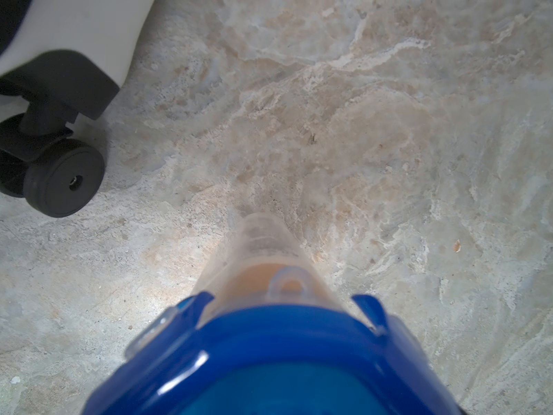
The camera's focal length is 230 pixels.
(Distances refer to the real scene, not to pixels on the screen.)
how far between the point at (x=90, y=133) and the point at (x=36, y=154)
approximately 5.5 cm

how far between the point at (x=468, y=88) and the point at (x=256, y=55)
approximately 19.7 cm

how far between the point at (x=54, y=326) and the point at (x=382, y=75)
approximately 37.2 cm

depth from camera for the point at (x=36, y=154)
approximately 15.3 cm

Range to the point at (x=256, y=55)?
approximately 21.1 cm

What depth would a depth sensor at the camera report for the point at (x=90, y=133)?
approximately 20.2 cm

